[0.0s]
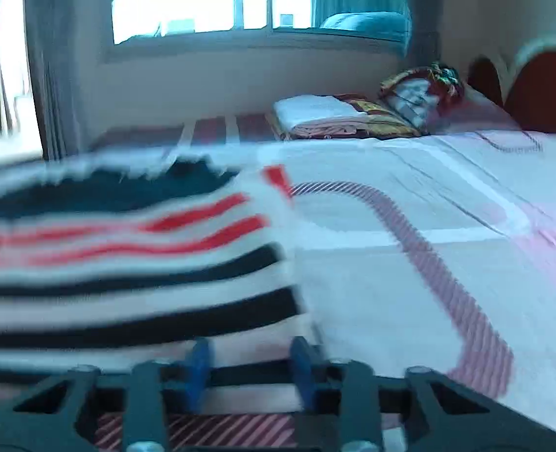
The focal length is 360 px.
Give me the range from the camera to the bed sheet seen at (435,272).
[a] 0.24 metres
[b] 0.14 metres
[a] 0.24 metres
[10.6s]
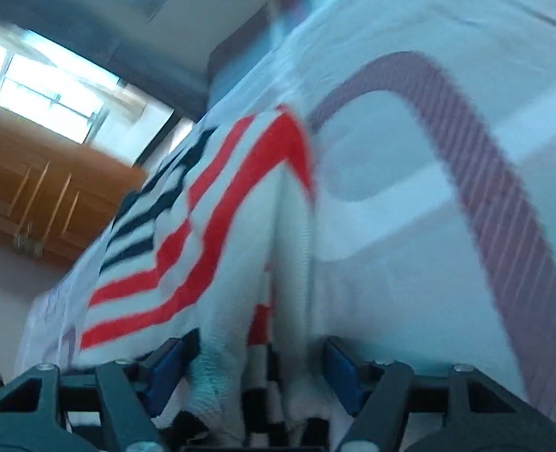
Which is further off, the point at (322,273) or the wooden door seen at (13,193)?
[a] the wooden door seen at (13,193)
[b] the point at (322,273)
[a] the wooden door seen at (13,193)
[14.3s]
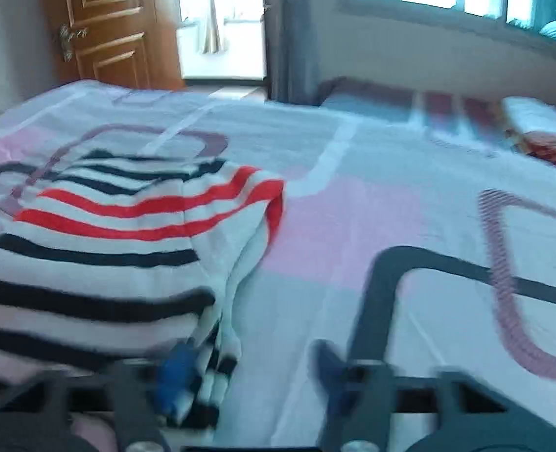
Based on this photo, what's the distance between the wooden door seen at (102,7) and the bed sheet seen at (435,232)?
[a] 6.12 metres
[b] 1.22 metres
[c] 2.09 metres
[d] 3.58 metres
[c] 2.09 metres
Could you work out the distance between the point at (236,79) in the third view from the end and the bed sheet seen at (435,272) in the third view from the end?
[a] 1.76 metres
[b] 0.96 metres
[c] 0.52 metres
[a] 1.76 metres
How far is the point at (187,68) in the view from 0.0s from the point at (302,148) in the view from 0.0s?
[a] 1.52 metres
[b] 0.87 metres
[a] 1.52 metres
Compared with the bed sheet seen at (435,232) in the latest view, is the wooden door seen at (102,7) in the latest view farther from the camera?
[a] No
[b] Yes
[b] Yes
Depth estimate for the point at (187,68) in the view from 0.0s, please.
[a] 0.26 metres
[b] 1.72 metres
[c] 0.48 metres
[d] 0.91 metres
[b] 1.72 metres
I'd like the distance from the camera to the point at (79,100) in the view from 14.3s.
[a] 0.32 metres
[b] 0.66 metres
[b] 0.66 metres
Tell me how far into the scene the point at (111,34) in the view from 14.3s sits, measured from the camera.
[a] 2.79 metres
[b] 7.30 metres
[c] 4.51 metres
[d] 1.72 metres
[d] 1.72 metres
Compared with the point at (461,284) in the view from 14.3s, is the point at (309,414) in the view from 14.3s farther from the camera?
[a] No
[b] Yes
[a] No
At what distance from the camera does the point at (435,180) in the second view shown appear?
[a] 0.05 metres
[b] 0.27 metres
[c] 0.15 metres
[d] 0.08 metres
[c] 0.15 metres
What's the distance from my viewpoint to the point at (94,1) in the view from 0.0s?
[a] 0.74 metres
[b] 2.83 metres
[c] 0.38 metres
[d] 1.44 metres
[d] 1.44 metres
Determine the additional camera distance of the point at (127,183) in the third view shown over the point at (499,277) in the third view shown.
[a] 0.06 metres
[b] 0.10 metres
[a] 0.06 metres
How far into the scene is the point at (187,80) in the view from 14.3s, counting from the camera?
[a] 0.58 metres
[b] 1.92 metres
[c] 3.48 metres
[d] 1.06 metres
[c] 3.48 metres
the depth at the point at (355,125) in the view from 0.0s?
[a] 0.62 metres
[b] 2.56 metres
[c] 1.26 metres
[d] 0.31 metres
[c] 1.26 metres
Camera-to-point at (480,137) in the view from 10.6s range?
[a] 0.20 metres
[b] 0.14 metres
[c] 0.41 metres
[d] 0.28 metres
[b] 0.14 metres
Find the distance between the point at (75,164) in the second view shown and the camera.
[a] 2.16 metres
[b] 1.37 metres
[a] 2.16 metres
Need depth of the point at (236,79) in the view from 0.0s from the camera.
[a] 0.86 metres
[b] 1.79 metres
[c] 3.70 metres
[b] 1.79 metres
